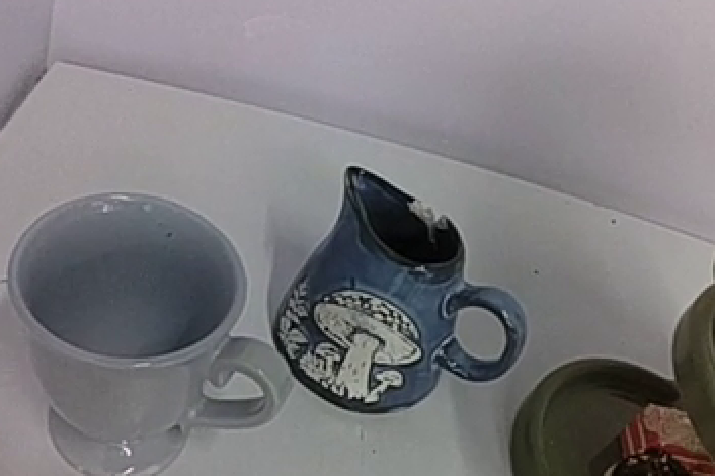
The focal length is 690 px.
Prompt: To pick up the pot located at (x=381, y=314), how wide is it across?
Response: 0.112 m

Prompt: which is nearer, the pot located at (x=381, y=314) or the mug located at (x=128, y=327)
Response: The mug

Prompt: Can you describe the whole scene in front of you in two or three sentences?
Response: A pale footed mug and a blue glazed pitcher with a chipped rim stand on a white surface against a plain, light wall. The pitcher is decorated with white mushrooms. At the lower right, partly out of view, are olive-green rounded items, with something red and white patterned by them.

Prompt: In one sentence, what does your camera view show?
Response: It shows a light grey mug beside a blue mushroom-decorated pitcher on a white surface, with some olive-green items partly visible at the right edge.

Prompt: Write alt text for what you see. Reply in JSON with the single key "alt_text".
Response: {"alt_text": "A pale mug and a blue pitcher with a white mushroom design on a white surface, with olive-green items at the lower right"}

